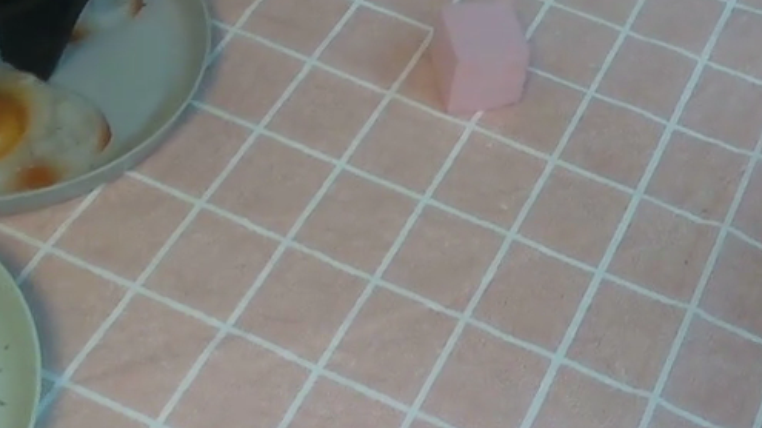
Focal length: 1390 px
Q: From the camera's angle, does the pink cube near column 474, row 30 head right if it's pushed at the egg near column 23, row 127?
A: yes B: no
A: B: no
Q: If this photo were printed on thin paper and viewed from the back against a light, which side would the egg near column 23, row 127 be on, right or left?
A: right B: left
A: A: right
